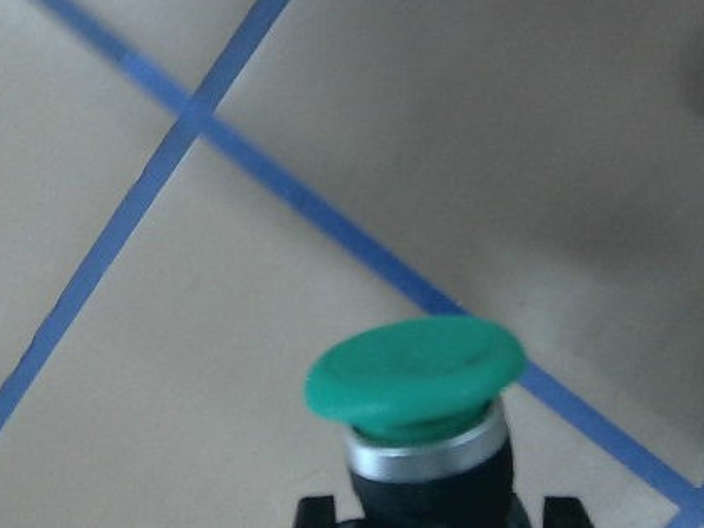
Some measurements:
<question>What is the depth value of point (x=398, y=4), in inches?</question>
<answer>10.7</answer>
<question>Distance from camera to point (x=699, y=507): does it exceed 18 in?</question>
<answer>no</answer>
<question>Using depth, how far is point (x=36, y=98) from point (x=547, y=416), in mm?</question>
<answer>228</answer>
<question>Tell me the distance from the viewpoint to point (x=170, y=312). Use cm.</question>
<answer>30.5</answer>
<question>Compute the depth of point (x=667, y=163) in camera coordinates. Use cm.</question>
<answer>26.4</answer>
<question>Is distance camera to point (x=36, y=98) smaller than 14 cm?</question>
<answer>no</answer>
